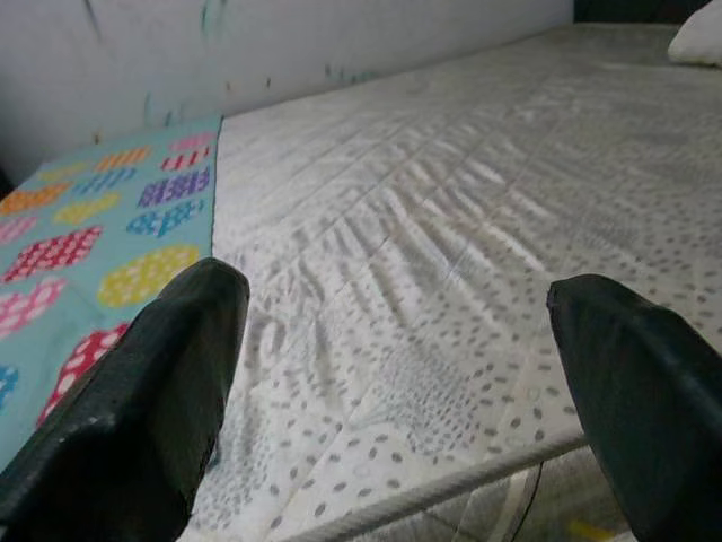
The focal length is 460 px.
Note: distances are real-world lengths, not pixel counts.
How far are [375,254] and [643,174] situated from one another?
33.3 cm

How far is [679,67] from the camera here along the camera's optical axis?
35.91 inches

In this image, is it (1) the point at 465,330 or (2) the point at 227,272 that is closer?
(2) the point at 227,272

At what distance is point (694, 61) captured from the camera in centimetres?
89.0

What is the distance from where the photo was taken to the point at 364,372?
14.31 inches

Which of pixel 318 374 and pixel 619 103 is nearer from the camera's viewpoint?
pixel 318 374

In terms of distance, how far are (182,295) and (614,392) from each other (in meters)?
0.076

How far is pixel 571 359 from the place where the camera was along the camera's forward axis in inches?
3.78

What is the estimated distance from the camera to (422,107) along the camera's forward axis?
1.014m

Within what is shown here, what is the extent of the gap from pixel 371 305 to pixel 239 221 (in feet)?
1.064

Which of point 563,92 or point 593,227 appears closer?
point 593,227

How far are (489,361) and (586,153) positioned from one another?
42.3cm

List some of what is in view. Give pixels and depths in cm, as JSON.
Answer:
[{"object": "grey quilted mattress", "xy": [452, 260], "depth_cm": 47.0}, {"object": "turquoise cloth", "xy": [78, 226], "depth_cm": 79.6}]

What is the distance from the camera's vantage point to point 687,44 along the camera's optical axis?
885 mm

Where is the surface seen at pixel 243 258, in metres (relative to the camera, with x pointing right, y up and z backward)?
(-0.146, 0.010, -0.577)

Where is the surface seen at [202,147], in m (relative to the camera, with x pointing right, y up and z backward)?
(-0.375, 0.283, -1.097)

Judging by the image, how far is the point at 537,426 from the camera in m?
0.290

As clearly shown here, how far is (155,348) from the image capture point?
64 mm
